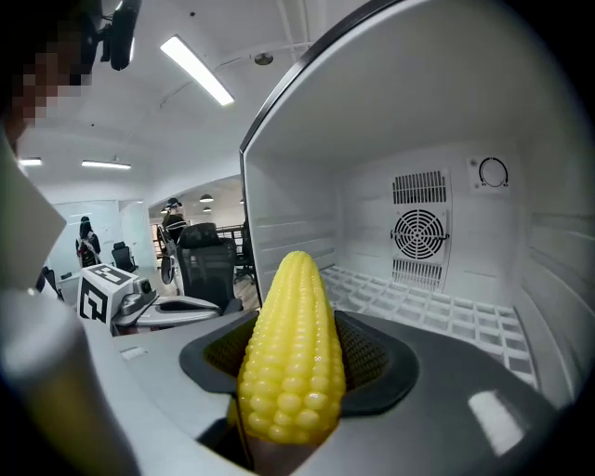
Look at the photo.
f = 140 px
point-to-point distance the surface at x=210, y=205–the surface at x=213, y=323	461.3 cm
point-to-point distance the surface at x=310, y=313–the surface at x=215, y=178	369.7 cm
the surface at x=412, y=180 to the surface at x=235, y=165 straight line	342.0 cm
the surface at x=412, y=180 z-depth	18.3 cm
